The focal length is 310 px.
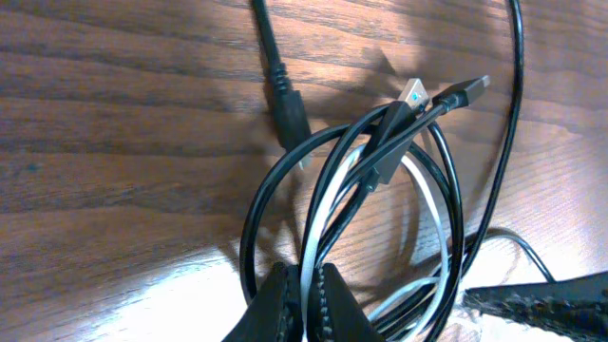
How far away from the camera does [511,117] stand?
18.8cm

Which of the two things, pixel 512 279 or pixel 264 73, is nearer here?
pixel 264 73

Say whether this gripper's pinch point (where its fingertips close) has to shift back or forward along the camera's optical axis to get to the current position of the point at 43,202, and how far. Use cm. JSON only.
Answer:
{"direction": "back", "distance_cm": 1.7}

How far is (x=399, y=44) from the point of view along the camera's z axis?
0.134 metres

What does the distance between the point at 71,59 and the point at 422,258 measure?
0.164 metres

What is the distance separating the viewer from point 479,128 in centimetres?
17.3

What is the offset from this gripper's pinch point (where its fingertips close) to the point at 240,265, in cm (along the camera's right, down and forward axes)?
(-2.0, -0.3, 0.5)

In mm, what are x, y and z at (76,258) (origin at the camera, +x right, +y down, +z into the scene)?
(-63, 24, 84)

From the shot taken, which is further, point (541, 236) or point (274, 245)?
point (541, 236)

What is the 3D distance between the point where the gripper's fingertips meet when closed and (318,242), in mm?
17

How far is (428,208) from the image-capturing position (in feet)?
0.519

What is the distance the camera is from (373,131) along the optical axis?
115 mm

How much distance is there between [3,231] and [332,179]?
9.0cm

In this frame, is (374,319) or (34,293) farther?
(374,319)

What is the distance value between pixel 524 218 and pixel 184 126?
232 millimetres

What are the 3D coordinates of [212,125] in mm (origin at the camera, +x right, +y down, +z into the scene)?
(-30, -14, 98)

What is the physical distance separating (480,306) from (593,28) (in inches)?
9.48

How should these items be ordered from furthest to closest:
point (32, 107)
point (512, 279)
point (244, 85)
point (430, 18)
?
point (512, 279) > point (430, 18) > point (244, 85) > point (32, 107)

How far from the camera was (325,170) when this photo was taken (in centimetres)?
10.5

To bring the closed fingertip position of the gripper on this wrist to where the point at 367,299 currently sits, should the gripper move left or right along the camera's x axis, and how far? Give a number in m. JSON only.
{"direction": "right", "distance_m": 0.030}

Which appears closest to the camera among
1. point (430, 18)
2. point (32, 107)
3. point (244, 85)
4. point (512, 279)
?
point (32, 107)

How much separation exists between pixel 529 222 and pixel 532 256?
0.084ft

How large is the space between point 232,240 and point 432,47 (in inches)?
4.92

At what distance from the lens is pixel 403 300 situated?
0.507 ft

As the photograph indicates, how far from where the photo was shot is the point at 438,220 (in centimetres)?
15.3

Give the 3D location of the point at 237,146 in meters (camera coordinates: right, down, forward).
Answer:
(-0.023, -0.008, 0.103)

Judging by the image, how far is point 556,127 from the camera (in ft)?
0.733
